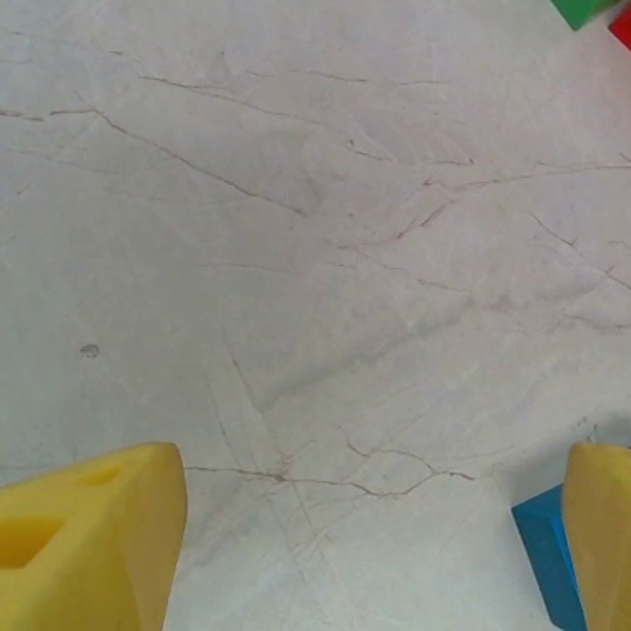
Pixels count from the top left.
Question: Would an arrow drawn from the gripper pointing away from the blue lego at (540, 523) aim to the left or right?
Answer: left

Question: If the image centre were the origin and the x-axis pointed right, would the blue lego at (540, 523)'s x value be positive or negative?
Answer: positive

